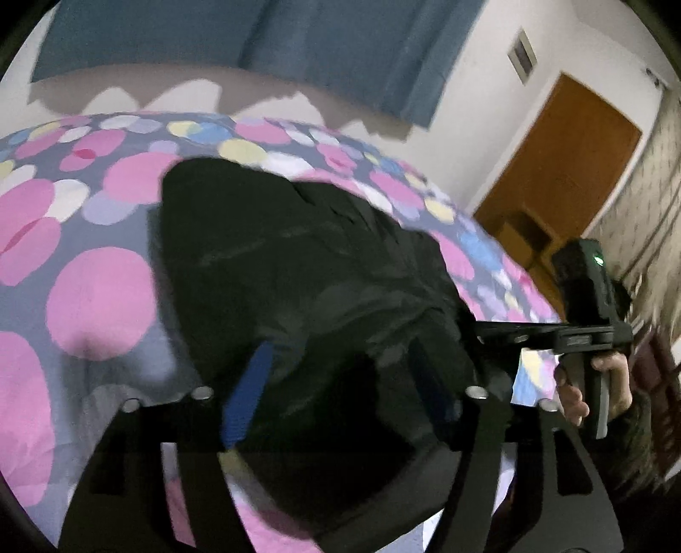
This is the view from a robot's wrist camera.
Q: Estimate, in the real 3D scene, the distance from the spot at pixel (x=138, y=167) to the spot at pixel (x=131, y=321).
[a] 0.430m [b] 0.652m [c] 0.284m [d] 0.187m
A: c
Q: Tell me: the spot at pixel (x=131, y=321) or the spot at pixel (x=435, y=170), which is nearer the camera?
[a] the spot at pixel (x=131, y=321) [b] the spot at pixel (x=435, y=170)
A: a
Q: What's the depth of the spot at pixel (x=482, y=126) in this frame?
[a] 1.890m [b] 0.941m [c] 2.677m [d] 1.334m
A: d
